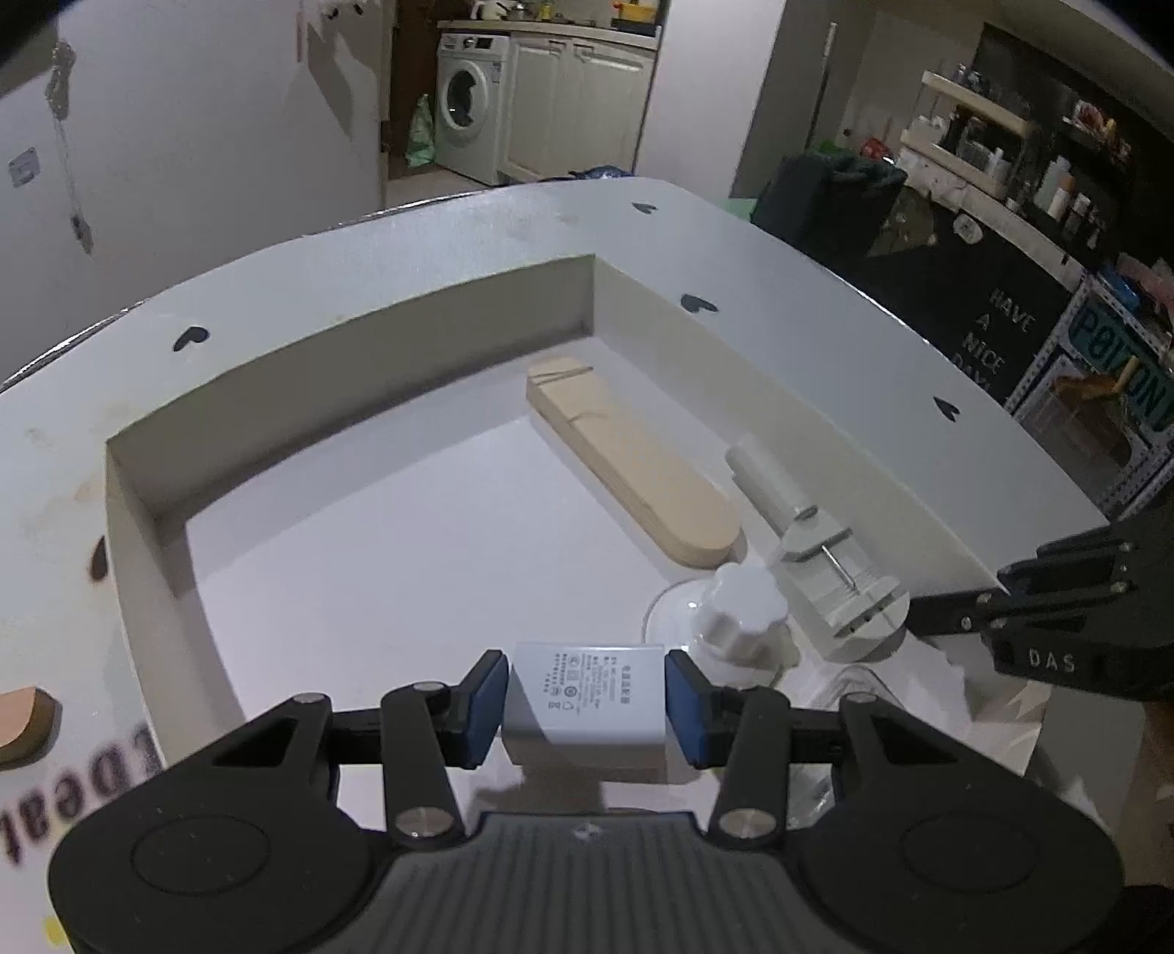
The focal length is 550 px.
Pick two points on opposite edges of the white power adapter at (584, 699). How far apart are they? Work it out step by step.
Real span: about 3.2 cm
Opposite edges: (583, 766), (585, 646)
Span in the image = sqrt((585 - 583)^2 + (766 - 646)^2) = 120 px
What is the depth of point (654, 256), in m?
0.400
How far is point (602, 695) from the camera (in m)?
0.133
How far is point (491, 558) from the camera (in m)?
0.211
